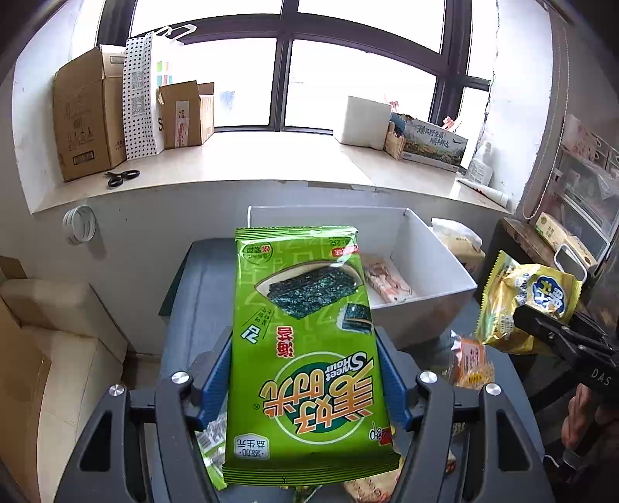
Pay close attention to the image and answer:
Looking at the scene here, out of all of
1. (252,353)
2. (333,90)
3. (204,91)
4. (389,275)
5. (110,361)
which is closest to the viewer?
(252,353)

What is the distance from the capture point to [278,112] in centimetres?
77.3

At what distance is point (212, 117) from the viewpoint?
27.69 inches

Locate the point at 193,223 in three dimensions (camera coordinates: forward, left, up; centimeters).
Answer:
(44.1, 22.9, 9.2)

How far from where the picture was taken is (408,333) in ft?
0.943

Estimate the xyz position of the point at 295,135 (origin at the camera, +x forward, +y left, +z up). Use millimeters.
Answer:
(759, 36, 475)

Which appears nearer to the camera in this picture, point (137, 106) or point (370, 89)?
point (137, 106)

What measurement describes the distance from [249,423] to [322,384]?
3.7 centimetres

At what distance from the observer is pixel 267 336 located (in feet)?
0.351

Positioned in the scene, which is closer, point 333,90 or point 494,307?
point 494,307

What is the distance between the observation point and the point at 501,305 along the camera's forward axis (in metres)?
0.149

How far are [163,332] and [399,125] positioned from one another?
1.051 metres

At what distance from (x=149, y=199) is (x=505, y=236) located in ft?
3.328

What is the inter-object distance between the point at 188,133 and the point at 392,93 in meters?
0.836

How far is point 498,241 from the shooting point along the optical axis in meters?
0.606

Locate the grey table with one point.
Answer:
(197, 294)

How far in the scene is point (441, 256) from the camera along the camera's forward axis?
0.333m

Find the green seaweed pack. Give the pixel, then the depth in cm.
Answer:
[305, 348], 10.4 cm

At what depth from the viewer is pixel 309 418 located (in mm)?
85
